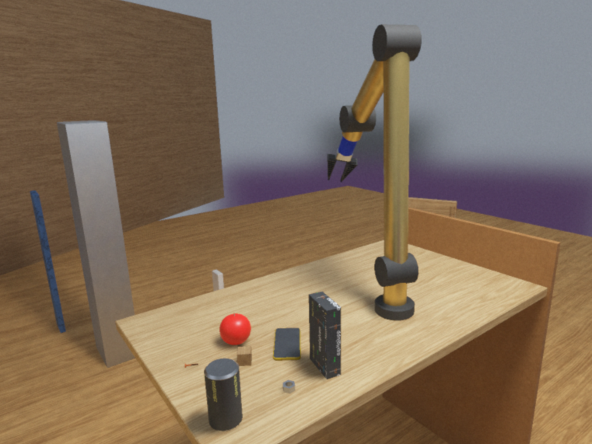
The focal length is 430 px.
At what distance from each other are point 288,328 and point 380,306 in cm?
27.0

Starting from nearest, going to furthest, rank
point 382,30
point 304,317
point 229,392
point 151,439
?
point 229,392 < point 382,30 < point 304,317 < point 151,439

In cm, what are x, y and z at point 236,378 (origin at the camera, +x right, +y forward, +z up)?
(-11.1, 80.8, -29.4)

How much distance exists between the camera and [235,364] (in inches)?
32.46

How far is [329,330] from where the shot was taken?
3.057ft

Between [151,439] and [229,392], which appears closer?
[229,392]

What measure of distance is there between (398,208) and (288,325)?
0.441 m

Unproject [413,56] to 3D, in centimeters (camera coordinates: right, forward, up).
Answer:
(29.9, 109.0, 42.1)

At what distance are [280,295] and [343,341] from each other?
32.8 centimetres

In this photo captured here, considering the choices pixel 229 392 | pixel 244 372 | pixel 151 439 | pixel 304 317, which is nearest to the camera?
pixel 229 392

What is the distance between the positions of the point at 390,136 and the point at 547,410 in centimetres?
172.0

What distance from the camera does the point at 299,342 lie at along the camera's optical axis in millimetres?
1099

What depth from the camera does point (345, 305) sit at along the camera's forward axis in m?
1.306

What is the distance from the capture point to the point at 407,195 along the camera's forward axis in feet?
3.795

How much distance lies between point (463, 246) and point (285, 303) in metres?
0.737

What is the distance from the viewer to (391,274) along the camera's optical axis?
1171 millimetres

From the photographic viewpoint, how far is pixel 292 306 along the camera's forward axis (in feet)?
4.285

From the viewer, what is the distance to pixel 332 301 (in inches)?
37.63

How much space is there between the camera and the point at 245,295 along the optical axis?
1387mm

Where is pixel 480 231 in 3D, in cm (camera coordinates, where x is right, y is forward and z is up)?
(66.4, 154.0, -3.4)

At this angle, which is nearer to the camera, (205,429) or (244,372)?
(205,429)

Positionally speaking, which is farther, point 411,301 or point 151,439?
point 151,439

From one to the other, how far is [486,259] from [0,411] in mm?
2361
